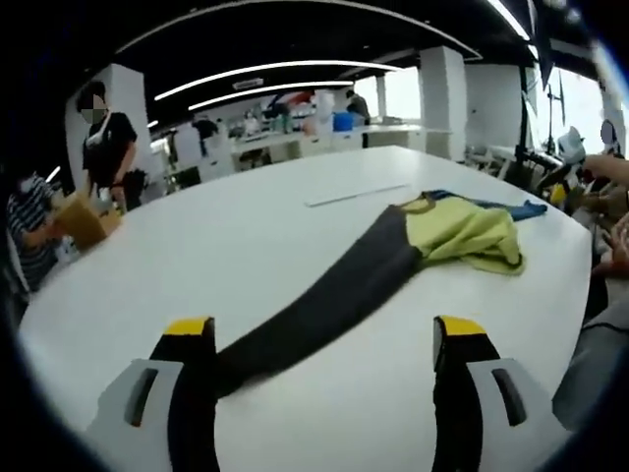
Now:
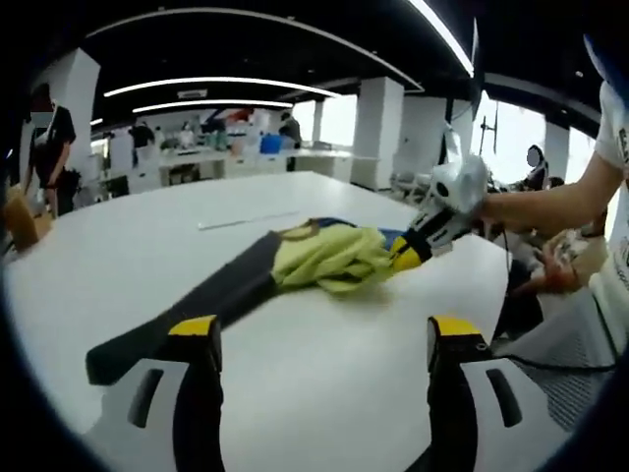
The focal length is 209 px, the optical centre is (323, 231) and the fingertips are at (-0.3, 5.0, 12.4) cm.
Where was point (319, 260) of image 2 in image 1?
[469, 234]
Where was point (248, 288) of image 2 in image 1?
[398, 262]
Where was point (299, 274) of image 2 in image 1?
[448, 249]
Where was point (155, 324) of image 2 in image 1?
[288, 313]
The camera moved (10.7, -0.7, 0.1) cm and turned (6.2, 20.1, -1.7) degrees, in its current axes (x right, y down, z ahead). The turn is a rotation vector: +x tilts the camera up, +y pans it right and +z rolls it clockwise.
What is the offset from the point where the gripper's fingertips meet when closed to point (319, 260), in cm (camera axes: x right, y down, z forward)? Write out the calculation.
Match in image 1: (469, 234)
Lens distortion: too large to triangulate
Depth ≈ 31.9 cm
Right of the camera = (x - centre x) * depth / focal length = (319 - 323) * 31.9 / 209 = -0.6 cm
Down from the camera = (y - centre y) * depth / focal length = (260 - 231) * 31.9 / 209 = 4.4 cm
From the fingertips = (right, down, depth) - fingertips = (-0.6, 4.4, 31.9) - (-0.3, 5.0, 12.4) = (-0.3, -0.6, 19.5) cm
If I closed now, would that point be between the fingertips? no
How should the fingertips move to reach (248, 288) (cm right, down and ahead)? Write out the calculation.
Match in image 1: (398, 262)
Lens distortion: too large to triangulate
Depth ≈ 28.5 cm
Right of the camera ≈ -11.0 cm
Down from the camera ≈ 8.3 cm
From the fingertips = (right, down, depth) - fingertips = (-11.0, 8.3, 28.5) - (-0.3, 5.0, 12.4) = (-10.7, 3.3, 16.1) cm
If I closed now, would that point be between the fingertips? no
